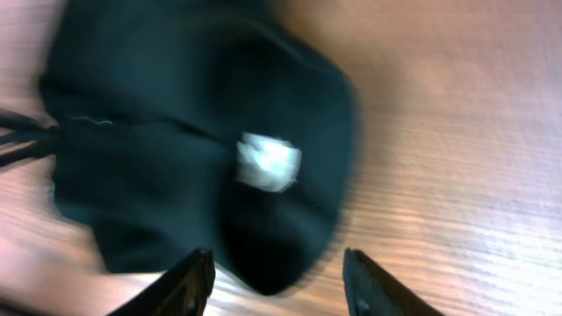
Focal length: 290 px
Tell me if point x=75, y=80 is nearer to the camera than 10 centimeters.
nope
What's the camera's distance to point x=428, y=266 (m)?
about 0.19 meters
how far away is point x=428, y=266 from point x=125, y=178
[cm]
about 24 centimeters
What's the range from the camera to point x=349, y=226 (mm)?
about 196 millimeters
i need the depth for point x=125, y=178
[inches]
about 9 inches
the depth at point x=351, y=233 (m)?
about 0.20 meters
